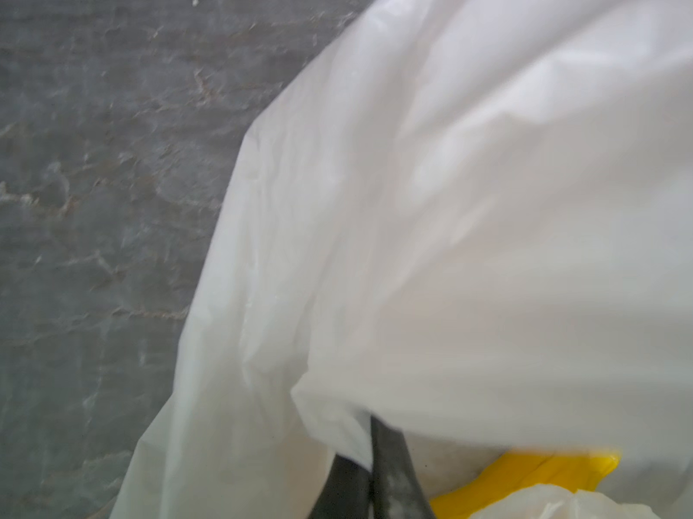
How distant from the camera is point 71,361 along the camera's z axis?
0.497 feet

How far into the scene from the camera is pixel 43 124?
0.17 meters

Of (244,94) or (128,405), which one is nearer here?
(128,405)

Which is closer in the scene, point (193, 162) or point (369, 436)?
point (369, 436)

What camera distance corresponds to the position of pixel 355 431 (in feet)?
0.24

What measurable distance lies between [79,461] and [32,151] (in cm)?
14.8

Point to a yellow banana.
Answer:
(542, 467)

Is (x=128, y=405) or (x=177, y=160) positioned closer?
(x=128, y=405)

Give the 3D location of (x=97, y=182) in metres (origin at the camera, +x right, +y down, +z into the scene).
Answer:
(-0.132, -0.039, 0.166)

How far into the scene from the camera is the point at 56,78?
0.17 m

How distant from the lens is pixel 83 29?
181 mm

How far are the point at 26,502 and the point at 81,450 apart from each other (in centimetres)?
2.5

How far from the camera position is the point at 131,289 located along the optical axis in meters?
0.16

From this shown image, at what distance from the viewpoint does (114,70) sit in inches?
7.01

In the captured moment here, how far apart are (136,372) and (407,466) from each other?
5.66 inches

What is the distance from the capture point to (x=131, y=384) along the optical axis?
5.93 inches

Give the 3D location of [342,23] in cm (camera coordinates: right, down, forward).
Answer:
(-0.2, -14.9, 19.1)

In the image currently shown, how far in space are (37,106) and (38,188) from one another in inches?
1.79
